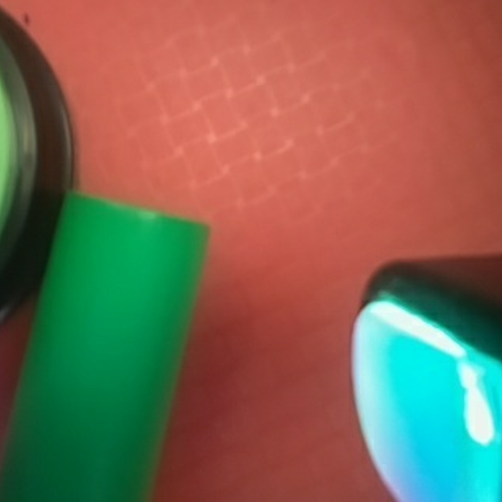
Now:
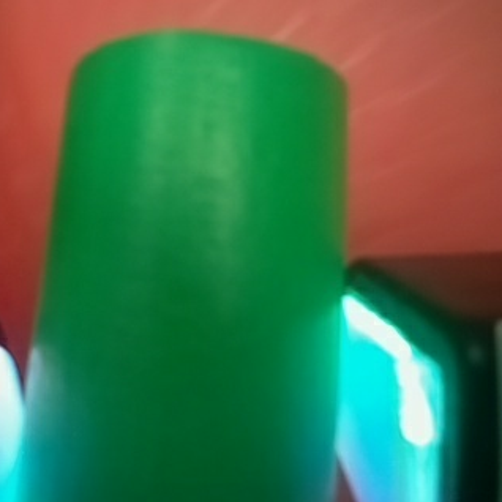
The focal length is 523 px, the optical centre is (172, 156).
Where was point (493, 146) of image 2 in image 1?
[436, 248]
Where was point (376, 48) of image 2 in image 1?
[363, 170]
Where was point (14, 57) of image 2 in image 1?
[103, 149]
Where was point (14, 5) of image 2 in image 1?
[106, 109]
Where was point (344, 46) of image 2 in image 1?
[342, 167]
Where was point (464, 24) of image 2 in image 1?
[426, 159]
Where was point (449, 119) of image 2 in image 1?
[408, 226]
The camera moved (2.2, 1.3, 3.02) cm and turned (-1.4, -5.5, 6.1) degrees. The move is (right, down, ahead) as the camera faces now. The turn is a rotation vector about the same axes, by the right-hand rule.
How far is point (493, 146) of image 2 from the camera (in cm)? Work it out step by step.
Same point in image 1: (436, 248)
Lens distortion: too large to triangulate
Depth by eye ≈ 8.4 cm
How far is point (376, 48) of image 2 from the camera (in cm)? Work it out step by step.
Same point in image 1: (363, 170)
Lens distortion: small
Without the rotation = (363, 170) rotated by (1.4, 5.5, -6.1) degrees = (422, 134)
Shift in y = 134 - 48 = 86 px
Pixels from centre = 134 - 156 = -22 px
Depth = (focal length × move down - pixels from centre × move ahead) / shift = (523 × 1.3 - (-22) × 3.02) / 86 = (679.9 - (-66.44)) / 86 = 746.34 / 86 = 8.7 cm
